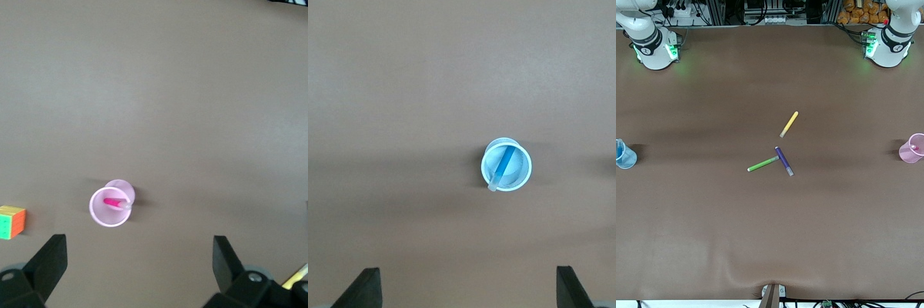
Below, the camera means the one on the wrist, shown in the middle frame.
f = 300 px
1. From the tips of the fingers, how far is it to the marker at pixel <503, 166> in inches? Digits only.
16.6
